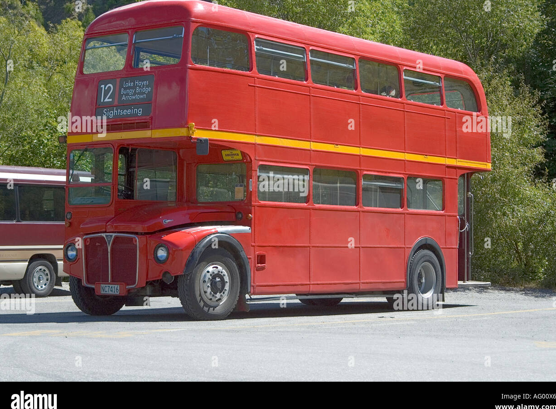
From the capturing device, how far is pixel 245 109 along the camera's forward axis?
1383 cm

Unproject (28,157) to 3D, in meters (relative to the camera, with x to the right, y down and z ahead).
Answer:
(-8.77, -1.64, 32.09)

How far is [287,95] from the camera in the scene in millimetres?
14532

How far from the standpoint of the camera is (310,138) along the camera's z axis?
15.0m

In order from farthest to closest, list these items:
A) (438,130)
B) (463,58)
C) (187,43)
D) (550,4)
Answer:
(550,4) > (463,58) > (438,130) > (187,43)

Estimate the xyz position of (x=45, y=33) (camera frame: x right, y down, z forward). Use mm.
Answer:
(-15211, -11156, 59545)

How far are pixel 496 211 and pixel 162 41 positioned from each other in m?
13.5

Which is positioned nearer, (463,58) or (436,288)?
(436,288)

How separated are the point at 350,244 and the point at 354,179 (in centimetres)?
115

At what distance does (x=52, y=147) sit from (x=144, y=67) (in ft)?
64.4

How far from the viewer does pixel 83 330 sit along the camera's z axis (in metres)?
11.8

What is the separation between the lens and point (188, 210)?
532 inches

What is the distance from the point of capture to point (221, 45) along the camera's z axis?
13570 mm

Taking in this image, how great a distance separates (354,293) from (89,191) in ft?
17.1

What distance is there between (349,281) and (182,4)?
5.61 metres

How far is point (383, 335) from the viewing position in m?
12.0

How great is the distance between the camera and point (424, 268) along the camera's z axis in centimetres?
1778

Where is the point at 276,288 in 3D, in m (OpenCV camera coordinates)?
(-0.03, 1.33, 14.36)

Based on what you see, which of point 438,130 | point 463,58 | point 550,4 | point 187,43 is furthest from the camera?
point 550,4

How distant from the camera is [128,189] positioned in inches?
553

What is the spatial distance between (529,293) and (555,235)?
2.66 metres

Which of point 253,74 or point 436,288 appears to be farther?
point 436,288

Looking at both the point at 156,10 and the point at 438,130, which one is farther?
the point at 438,130
